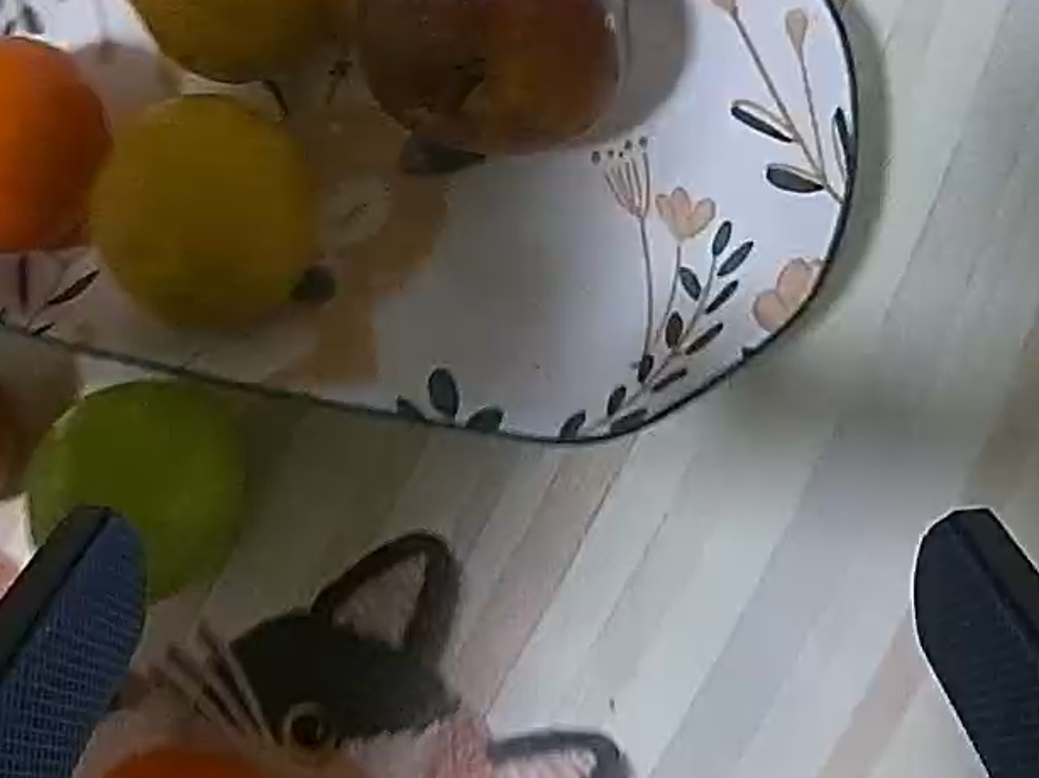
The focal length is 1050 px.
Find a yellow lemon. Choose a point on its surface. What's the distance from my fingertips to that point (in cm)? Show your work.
Where the fingertips would meet: pixel (536, 524), depth ≈ 12.9 cm
Yellow lemon: pixel (198, 202), depth ≈ 23.6 cm
Ahead = object depth - fingertip depth = 23.6 - 12.9 = 10.7 cm
Right of the fingertips ≈ -7.8 cm
Down from the fingertips ≈ -4.4 cm
Straight-line distance = √(ahead² + right² + down²) = √(10.7² + (-7.8)² + (-4.4)²) = 14.0 cm
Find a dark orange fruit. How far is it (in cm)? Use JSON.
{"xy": [2, 132], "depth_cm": 25.4}
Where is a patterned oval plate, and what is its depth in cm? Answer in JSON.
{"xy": [576, 293], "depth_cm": 26.7}
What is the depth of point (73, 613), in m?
0.093
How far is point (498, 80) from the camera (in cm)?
23.8
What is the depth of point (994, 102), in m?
0.274
